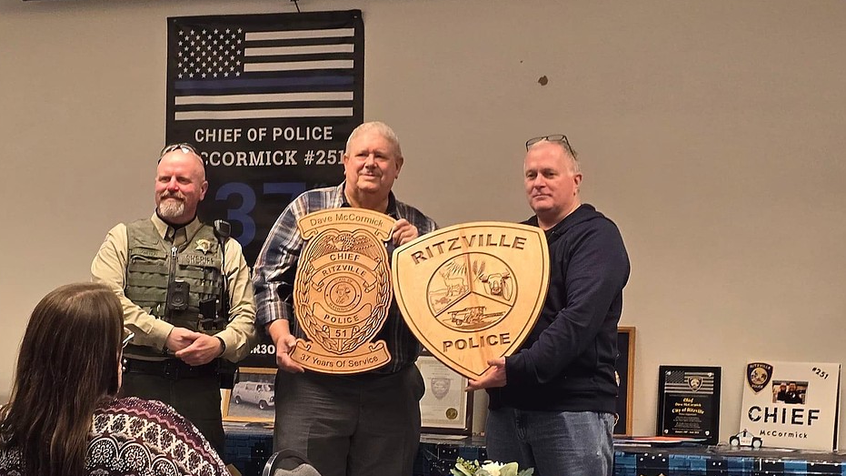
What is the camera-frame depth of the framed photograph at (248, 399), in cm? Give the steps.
Edge pixels: (248, 368), (248, 423)
True size across the line of sight ≈ 24.5 cm
Size in the image = 423 - 368 = 55 px
Focal length ≈ 1170 px
Depth = focal length · true size / size in the image = 1170 · 24.5 / 55 = 521.2 cm
